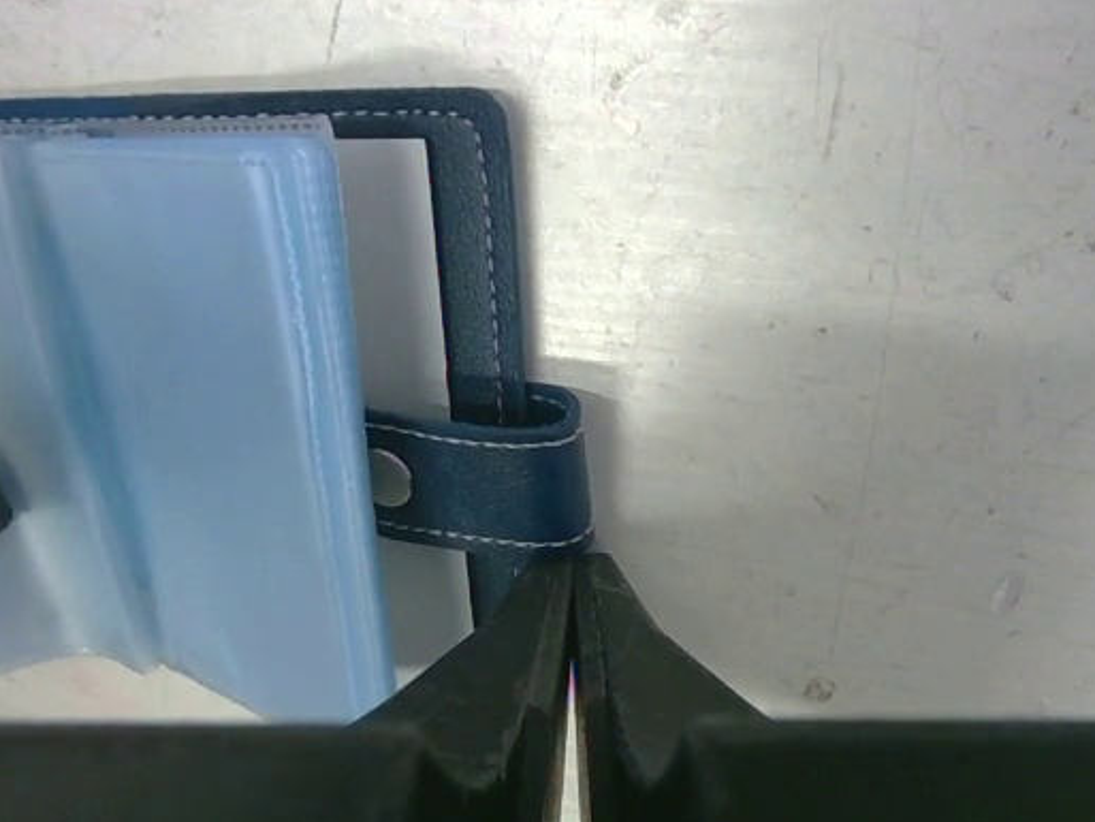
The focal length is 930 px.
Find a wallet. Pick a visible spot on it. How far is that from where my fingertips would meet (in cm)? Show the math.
Where the fingertips would meet: pixel (569, 569), depth ~ 14.9 cm
Wallet: pixel (466, 430), depth ~ 13.5 cm
Ahead = object depth - fingertip depth = 13.5 - 14.9 = -1.4 cm
Right of the fingertips ~ -1.5 cm
Down from the fingertips ~ -2.2 cm
Distance = sqrt(ahead**2 + right**2 + down**2) = sqrt((-1.4)**2 + (-1.5)**2 + (-2.2)**2) = 3.0 cm
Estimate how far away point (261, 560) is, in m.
0.148
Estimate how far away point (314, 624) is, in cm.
14.9
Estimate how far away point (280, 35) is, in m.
0.129
